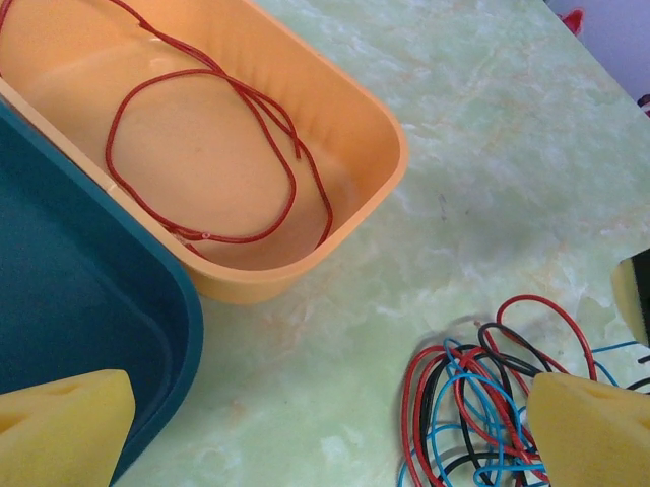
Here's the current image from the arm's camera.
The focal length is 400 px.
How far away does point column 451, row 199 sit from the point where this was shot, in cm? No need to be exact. 32 cm
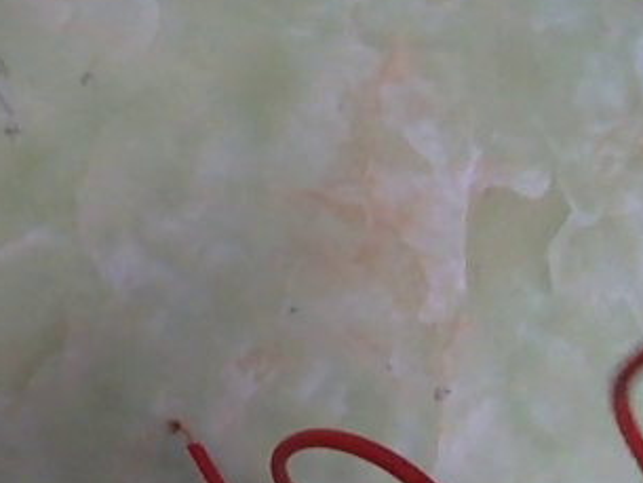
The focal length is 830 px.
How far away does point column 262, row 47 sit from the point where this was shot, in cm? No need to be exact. 24 cm
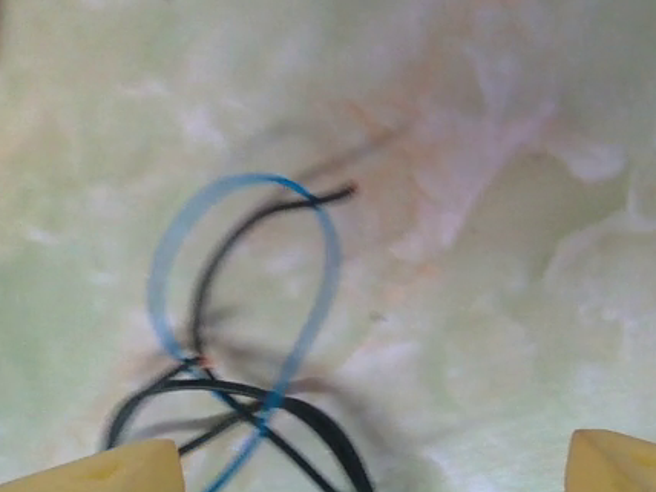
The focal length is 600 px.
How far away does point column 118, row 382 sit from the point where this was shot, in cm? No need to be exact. 21 cm
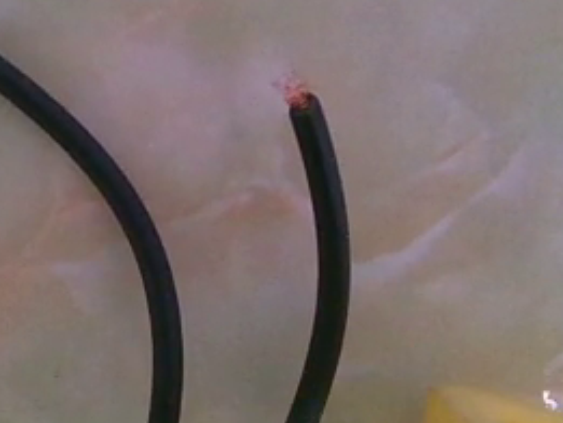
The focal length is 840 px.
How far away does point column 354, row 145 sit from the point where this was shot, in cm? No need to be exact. 9 cm
